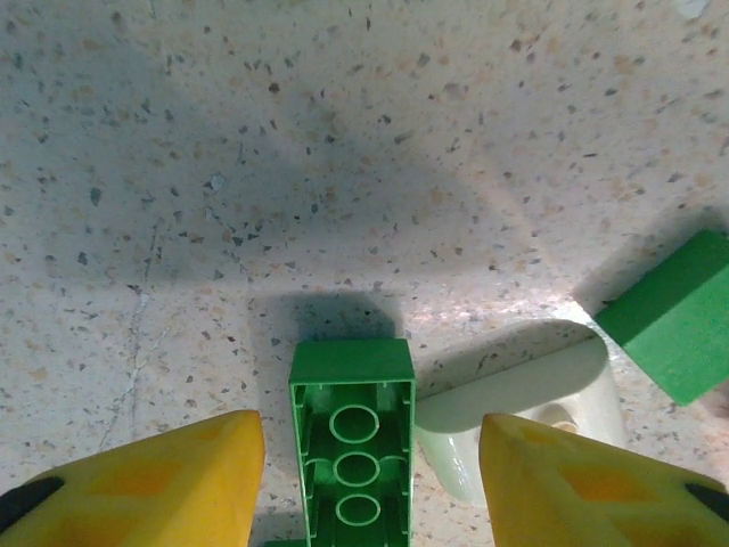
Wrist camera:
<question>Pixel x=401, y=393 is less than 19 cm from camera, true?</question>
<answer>yes</answer>
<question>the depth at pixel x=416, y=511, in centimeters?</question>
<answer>Close to 15.9 cm.</answer>
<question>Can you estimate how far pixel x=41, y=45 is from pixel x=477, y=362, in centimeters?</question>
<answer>I'd say 13.9 cm.</answer>
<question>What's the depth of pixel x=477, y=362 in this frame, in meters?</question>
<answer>0.136 m.</answer>
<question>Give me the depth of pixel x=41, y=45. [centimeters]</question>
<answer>10.0 cm from the camera.</answer>
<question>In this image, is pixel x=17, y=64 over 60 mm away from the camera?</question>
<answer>yes</answer>
